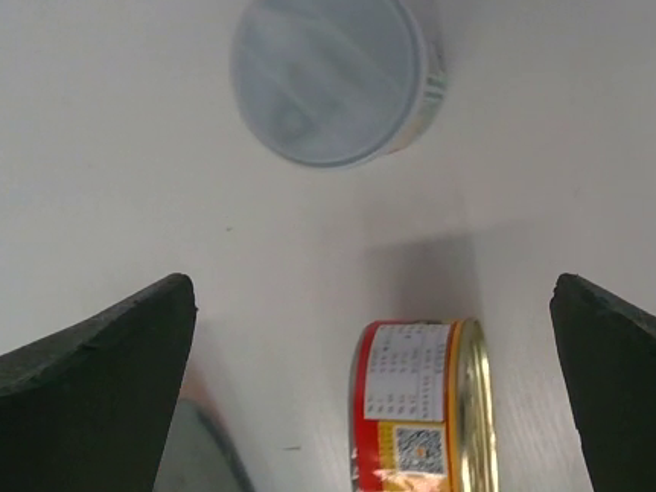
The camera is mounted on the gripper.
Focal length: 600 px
> Relative to my fingertips, how far to the side is the orange-patterned can (cm)? Just the number. Count right as positive.
+1.8
> Please tell me the depth of the orange-patterned can as seen from the camera. Give it in cm. Just the number.
20.9
